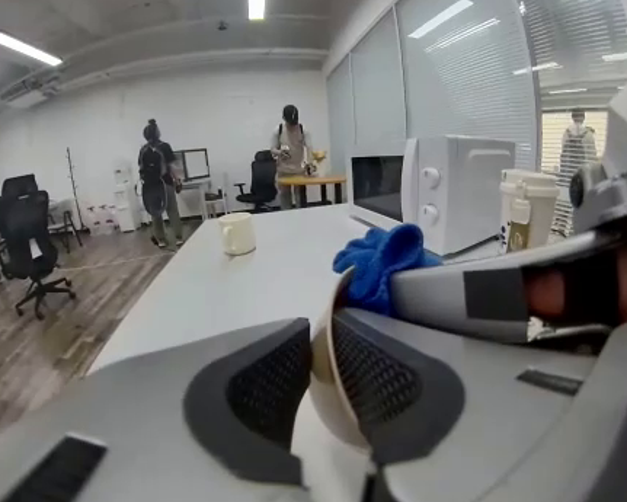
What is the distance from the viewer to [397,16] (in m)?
1.166

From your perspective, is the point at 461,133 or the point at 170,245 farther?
the point at 170,245

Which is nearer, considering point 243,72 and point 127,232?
point 243,72

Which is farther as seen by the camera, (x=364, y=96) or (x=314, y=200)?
(x=314, y=200)

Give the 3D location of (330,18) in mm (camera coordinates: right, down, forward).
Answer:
(269, -3374, 2089)

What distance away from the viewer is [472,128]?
40.94 inches

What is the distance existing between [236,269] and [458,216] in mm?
477

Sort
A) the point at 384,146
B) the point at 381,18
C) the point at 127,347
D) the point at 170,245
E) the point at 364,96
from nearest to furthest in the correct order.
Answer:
the point at 127,347
the point at 384,146
the point at 381,18
the point at 364,96
the point at 170,245

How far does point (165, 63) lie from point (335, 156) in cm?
318.9

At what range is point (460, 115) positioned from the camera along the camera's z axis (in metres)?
1.081

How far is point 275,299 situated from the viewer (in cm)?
37.3

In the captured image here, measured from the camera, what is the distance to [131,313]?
1.064 feet

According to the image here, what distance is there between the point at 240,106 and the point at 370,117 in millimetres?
2260

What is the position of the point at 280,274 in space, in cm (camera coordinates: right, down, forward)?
(-6.7, 4.8, 44.5)

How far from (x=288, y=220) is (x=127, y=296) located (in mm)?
1788

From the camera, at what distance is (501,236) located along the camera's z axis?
0.890 feet

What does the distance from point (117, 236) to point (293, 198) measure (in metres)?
3.054

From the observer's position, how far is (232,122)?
3.073 metres

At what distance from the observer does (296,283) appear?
0.415m

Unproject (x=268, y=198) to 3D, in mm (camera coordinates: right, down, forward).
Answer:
(-665, -760, 3105)

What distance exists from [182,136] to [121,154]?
3.915ft

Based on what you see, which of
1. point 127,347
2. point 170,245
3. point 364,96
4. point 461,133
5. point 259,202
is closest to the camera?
point 127,347

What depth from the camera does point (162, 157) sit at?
6.924ft
